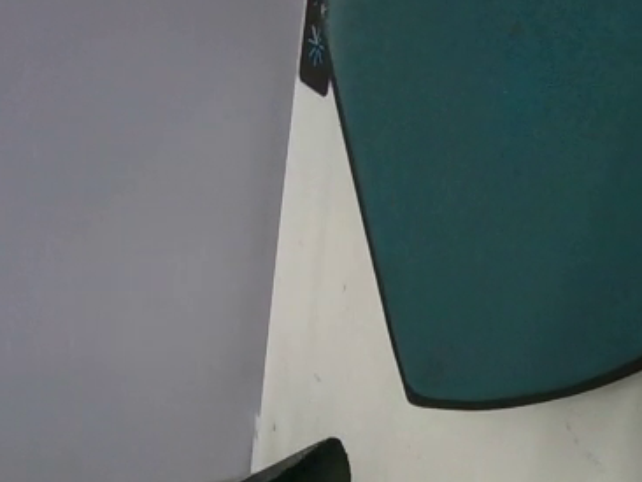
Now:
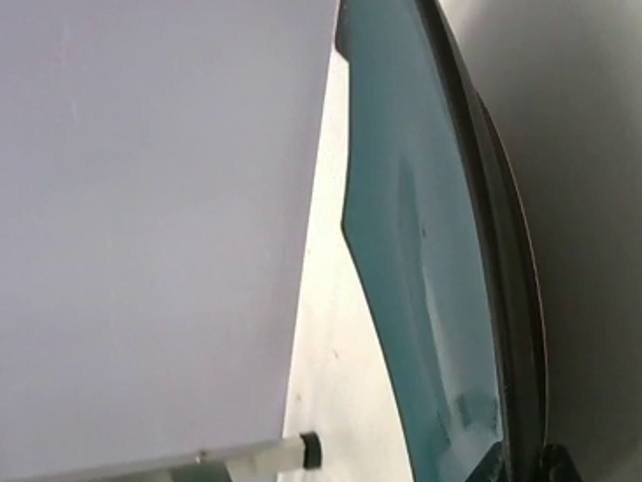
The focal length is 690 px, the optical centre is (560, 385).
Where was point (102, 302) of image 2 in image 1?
[64, 345]
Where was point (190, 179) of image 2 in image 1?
[155, 214]
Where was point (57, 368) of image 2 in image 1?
[15, 419]
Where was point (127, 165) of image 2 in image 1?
[90, 203]
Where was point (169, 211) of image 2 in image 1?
[133, 247]
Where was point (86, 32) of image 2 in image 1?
[49, 71]
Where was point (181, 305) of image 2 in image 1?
[146, 344]
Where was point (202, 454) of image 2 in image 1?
out of view
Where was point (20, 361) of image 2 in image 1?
out of view
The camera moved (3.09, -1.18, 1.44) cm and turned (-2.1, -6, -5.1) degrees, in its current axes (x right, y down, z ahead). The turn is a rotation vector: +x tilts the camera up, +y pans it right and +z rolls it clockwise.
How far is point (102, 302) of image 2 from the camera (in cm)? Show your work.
Same point in image 1: (64, 345)
Lens distortion: too large to triangulate
Depth by eye ≈ 39.0 cm
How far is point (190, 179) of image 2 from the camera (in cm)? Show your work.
Same point in image 1: (155, 214)
Lens distortion: small
Corrected for the turn = (155, 214) rotated by (2.1, 6, 5.1) degrees = (260, 166)
Parallax in x = 260 − 190 = 70 px
Pixels from centre = 260 − 560 = -300 px
Depth = (focal length × move right − pixels from centre × move ahead) ÷ parallax = (690 × 3.09 − (-300) × 1.44) ÷ 70 = (2132.1 − (-432)) ÷ 70 = 2564.1 ÷ 70 = 36.6 cm
